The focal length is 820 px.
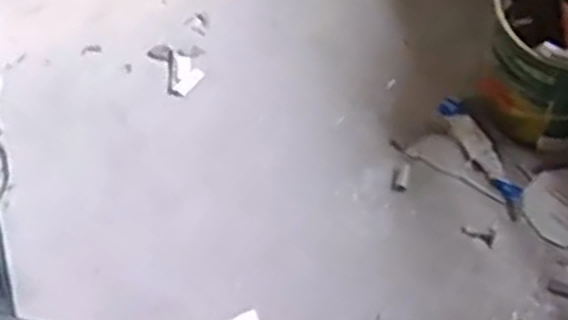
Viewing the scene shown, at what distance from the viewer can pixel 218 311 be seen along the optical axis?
1.525m

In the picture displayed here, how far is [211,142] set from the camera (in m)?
1.721

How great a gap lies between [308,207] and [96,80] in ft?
1.842

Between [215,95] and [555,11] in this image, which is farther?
[215,95]

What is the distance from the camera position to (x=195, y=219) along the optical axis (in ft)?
5.378

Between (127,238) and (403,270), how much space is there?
535mm

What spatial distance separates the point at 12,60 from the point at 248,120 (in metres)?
0.559

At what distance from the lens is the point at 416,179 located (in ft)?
5.408

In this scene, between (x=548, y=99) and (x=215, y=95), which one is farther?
(x=215, y=95)

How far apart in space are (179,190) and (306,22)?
0.496 m

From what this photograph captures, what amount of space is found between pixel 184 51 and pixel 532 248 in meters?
0.869

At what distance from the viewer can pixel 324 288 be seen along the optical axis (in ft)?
5.096

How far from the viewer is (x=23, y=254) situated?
5.363ft

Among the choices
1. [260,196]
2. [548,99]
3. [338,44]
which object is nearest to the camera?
[548,99]

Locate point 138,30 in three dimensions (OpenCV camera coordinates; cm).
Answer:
(-32.3, -29.2, 188.8)

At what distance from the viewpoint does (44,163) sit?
174.2cm

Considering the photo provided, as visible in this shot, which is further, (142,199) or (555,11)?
(142,199)

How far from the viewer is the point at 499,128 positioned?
1623 mm

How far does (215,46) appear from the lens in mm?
1862

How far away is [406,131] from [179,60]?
1.725 ft

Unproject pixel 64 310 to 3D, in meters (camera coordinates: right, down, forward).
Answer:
(-0.391, 0.270, 1.558)

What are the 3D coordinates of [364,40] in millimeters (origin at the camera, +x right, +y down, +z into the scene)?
(182, -269, 1833)

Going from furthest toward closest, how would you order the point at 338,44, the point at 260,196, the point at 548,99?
the point at 338,44 > the point at 260,196 > the point at 548,99
